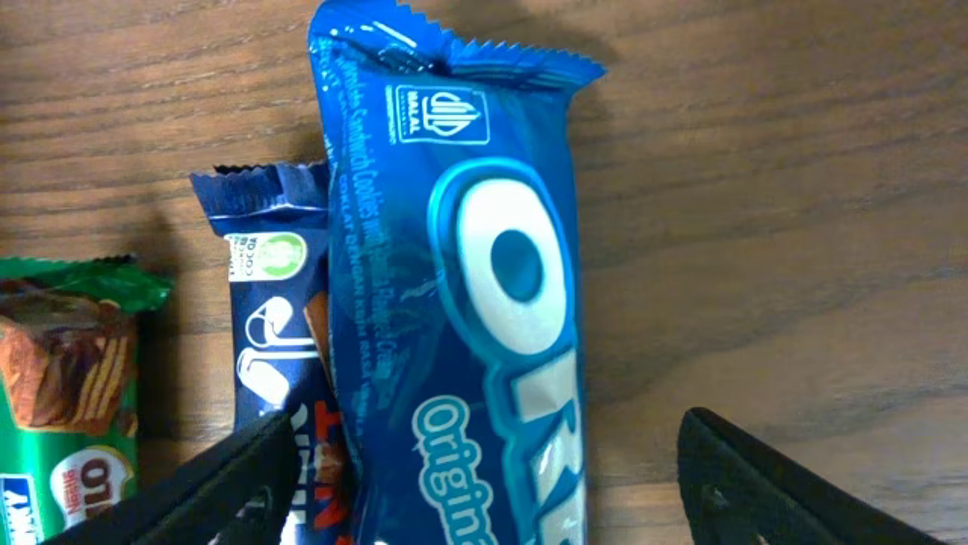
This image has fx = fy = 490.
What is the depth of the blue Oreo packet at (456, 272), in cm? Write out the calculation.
Actual size ≈ 4.4 cm
Opposite edges: (330, 272), (578, 272)
Size in the image = 578 - 330 = 248 px
Depth = focal length · actual size / size in the image = 490 · 4.4 / 248 = 8.7 cm
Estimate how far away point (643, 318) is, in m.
0.115
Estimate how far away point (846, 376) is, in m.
0.110
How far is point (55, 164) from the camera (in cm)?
13.3
